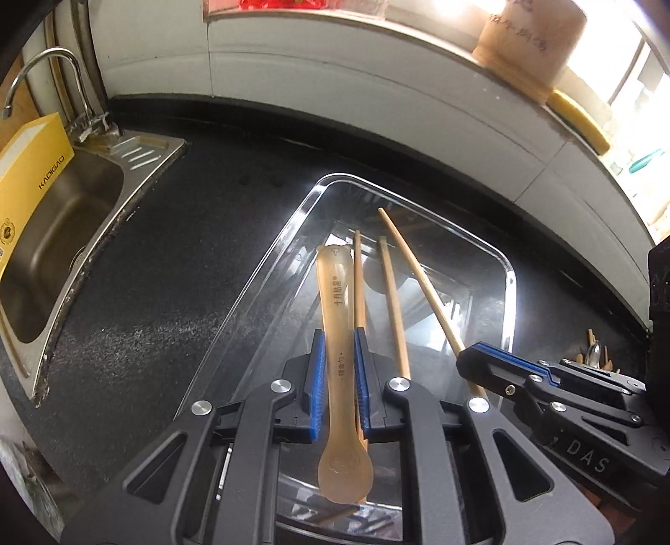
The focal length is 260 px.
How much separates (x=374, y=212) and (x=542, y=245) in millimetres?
268

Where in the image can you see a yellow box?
(29,176)

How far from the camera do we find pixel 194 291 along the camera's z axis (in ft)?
0.652

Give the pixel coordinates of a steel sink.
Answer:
(63, 218)

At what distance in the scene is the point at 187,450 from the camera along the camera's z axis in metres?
0.047

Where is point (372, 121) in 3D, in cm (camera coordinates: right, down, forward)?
(4.3, -17.5, 26.1)

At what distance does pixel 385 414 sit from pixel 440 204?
11.18 inches

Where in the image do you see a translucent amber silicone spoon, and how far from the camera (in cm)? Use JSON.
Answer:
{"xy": [335, 293], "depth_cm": 13.0}

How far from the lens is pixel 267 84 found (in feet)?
0.825

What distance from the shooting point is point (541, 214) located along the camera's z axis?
0.861 feet

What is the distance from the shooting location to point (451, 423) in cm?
6.5

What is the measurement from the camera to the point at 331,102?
256 mm

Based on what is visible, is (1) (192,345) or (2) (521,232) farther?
(2) (521,232)

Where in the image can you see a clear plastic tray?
(293, 218)

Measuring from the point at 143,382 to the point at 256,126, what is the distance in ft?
1.069

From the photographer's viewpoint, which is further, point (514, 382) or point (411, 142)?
point (411, 142)

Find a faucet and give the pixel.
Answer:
(78, 73)

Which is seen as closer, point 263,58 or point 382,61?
point 382,61

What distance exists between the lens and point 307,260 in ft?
0.731

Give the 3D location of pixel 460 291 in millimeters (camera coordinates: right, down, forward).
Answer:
(127, 20, 241)

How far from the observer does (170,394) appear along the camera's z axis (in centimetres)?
15.7

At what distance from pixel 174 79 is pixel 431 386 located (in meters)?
0.522
